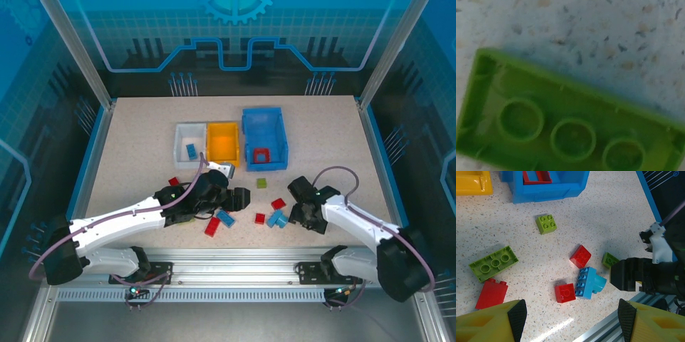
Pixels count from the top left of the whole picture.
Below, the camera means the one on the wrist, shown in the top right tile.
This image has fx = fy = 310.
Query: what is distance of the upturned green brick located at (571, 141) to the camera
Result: ~92 millimeters.
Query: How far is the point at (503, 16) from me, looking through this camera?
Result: ~97 millimeters.
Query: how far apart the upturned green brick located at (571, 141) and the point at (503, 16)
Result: ~42 millimeters.
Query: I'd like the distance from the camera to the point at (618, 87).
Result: ~96 millimeters.
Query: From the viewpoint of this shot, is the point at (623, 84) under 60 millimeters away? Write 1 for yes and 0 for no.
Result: 0
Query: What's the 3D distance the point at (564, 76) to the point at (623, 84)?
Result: ~19 millimeters.
